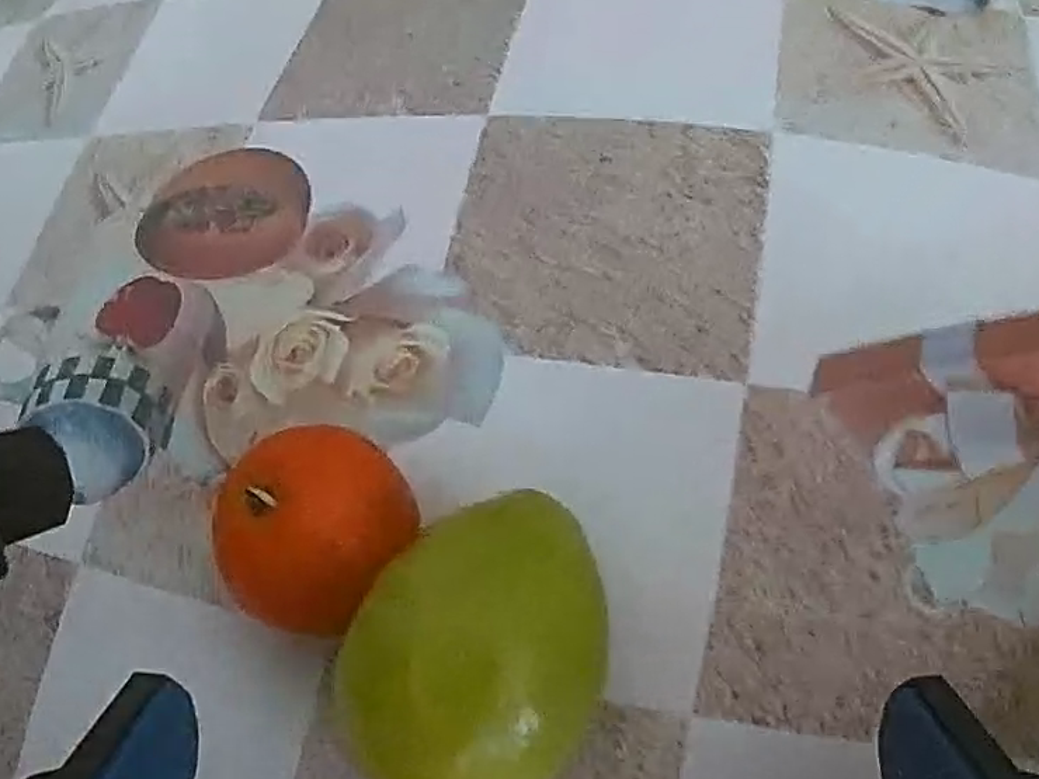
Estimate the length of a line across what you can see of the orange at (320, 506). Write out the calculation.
Physical span ≈ 3.6 cm
Edge pixels: (241, 608), (370, 443)
Span in the image = √((370 - 241)² + (608 - 443)²) = 209 px
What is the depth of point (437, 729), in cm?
11.2
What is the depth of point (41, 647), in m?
0.165
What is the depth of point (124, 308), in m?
0.198
